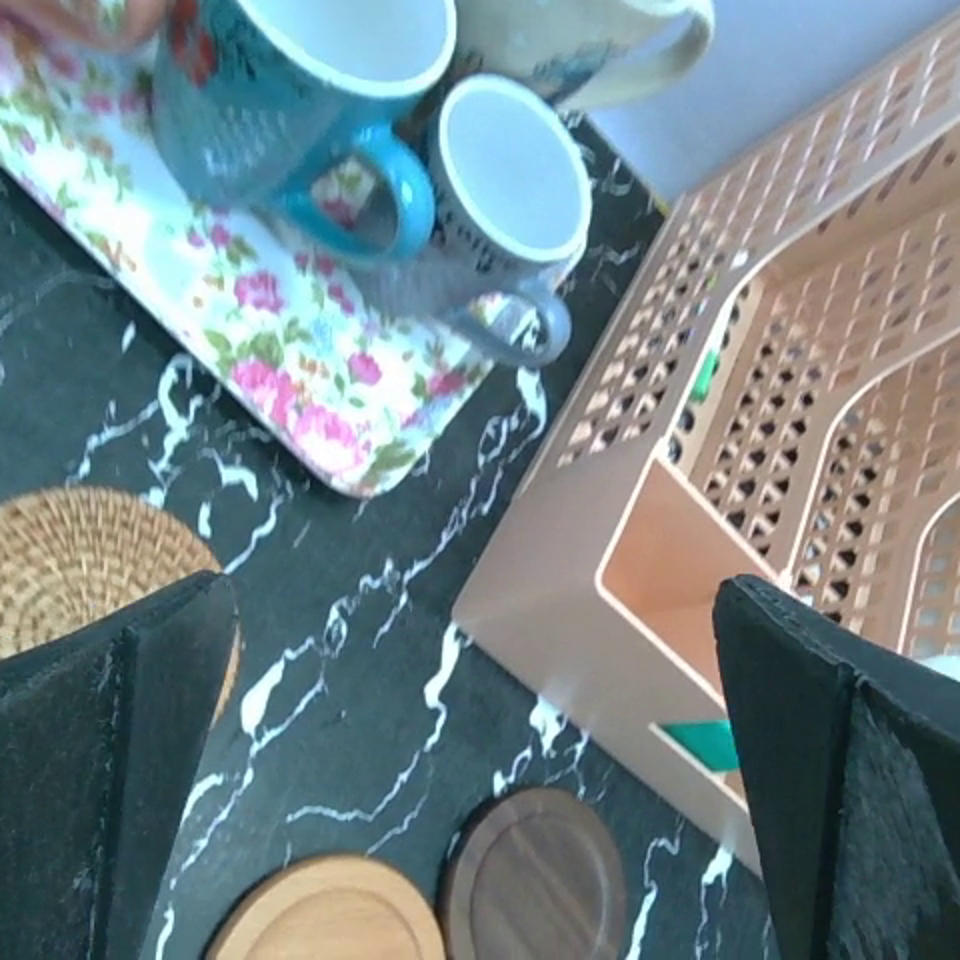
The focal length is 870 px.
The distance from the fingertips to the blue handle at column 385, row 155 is 0.176 m.
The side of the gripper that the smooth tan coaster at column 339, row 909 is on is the left.
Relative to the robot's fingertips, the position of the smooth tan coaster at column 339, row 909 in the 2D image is lower.
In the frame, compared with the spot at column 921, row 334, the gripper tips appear lower.
